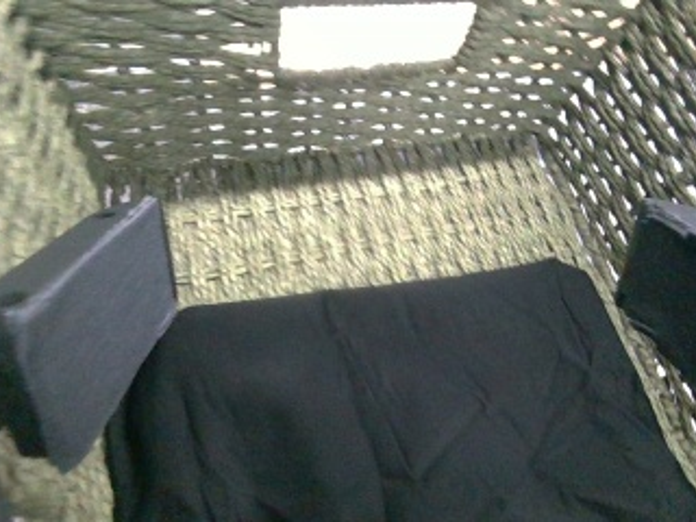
Q: Determine the distance from the spot at pixel (473, 251) to the cloth seen at (392, 401).
[A] 9.6 centimeters
[B] 2.5 centimeters
[C] 6.1 centimeters
[D] 3.9 centimeters
A: [A] 9.6 centimeters
Q: Checking: how far is the spot at pixel (159, 290) from my camera right now?
[A] 40.8 centimeters
[B] 8.9 centimeters
[C] 14.8 centimeters
[D] 24.6 centimeters
A: [B] 8.9 centimeters
Q: From this vantage point, how far off is the cloth seen at (392, 401)?
[A] 19.0 centimeters
[B] 9.1 centimeters
[C] 39.7 centimeters
A: [A] 19.0 centimeters
Q: ok so the spot at pixel (157, 112) and the spot at pixel (31, 209), which one is further away from the camera in this shot
[A] the spot at pixel (157, 112)
[B] the spot at pixel (31, 209)
A: [A] the spot at pixel (157, 112)
Q: Work out which of the spot at pixel (162, 453) and the spot at pixel (20, 246) is closer to the camera.
[A] the spot at pixel (162, 453)
[B] the spot at pixel (20, 246)
A: [B] the spot at pixel (20, 246)
